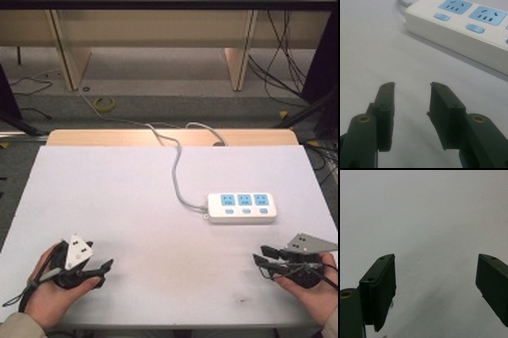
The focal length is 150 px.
(1) please estimate depth for the power strip at x=478, y=31
[centimeters] Leave out the unit.
Solution: 17.2
(2) Is distance camera to point x=427, y=140 smaller than 20 cm?
Solution: yes
(3) distance from camera to point x=506, y=132 in centimeters? Leave out the unit.
Solution: 13.9
(4) Calculate the distance from point x=427, y=140 to the power strip at x=478, y=31. [centimeters] Leave out the unit.
Solution: 12.3
(5) Compare the depth of point x=359, y=43 and point x=457, y=118; which is closer to the camera?
Solution: point x=457, y=118
(6) depth of point x=362, y=64
[centimeters] Leave out the unit.
Solution: 17.3
(7) In this image, which is closer: point x=396, y=11 or point x=385, y=73?
Solution: point x=385, y=73
(8) how far point x=385, y=73 from point x=359, y=43
[centimeters] Leave out the unit.
Solution: 6.9
